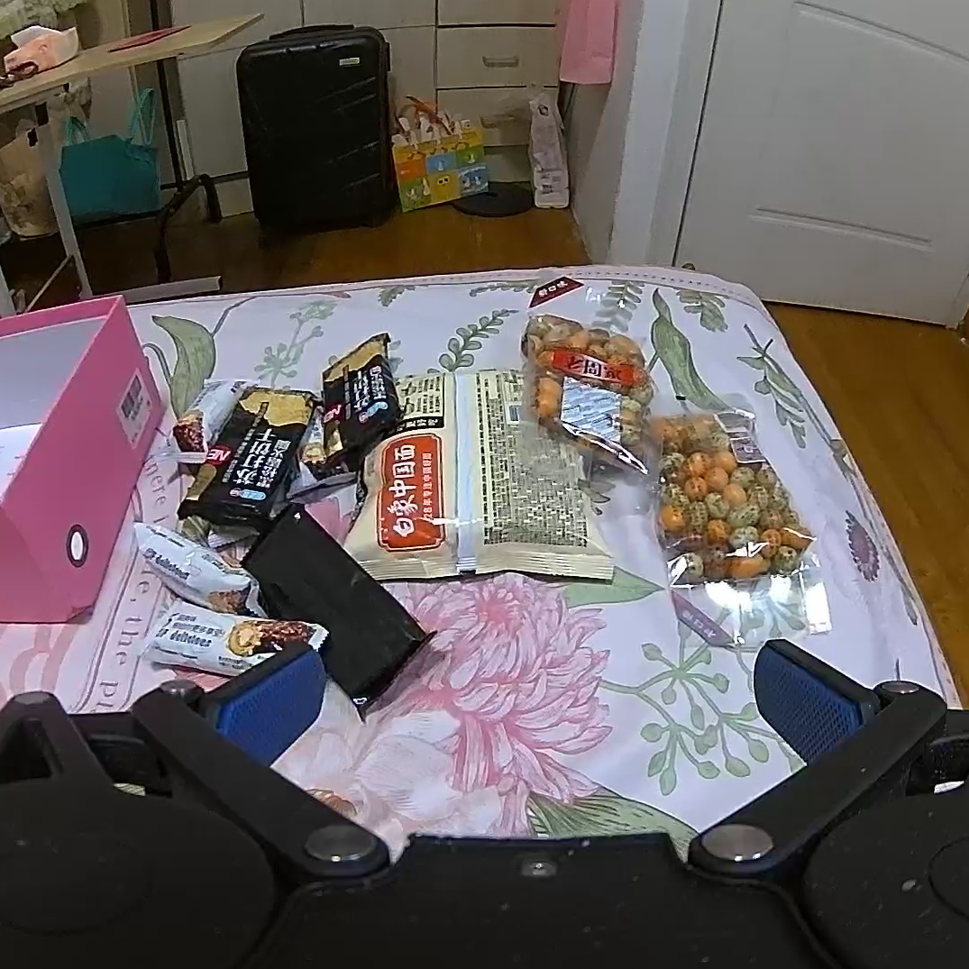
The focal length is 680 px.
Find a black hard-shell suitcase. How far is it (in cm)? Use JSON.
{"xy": [314, 85], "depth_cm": 130.6}
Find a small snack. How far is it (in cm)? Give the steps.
Pixel: (589, 374)
Edges: (527, 372), (648, 409)
Apparent span = √((648 - 527)² + (409 - 372)²) = 127 px
Physical span ≈ 8.5 cm
Distance from the camera = focal length × physical span / apparent span = 680 × 8.5 / 127 = 45.5 cm
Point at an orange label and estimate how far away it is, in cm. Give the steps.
Pixel: (409, 504)
Edges: (380, 493), (440, 491)
Apparent span = √((440 - 380)² + (493 - 491)²) = 60 px
Physical span ≈ 3.5 cm
Distance from the camera = focal length × physical span / apparent span = 680 × 3.5 / 60 = 39.7 cm
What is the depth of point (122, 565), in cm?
37.8
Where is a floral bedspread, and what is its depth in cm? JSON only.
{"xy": [554, 708], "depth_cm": 32.9}
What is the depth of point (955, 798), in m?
0.06
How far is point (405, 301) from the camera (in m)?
0.59
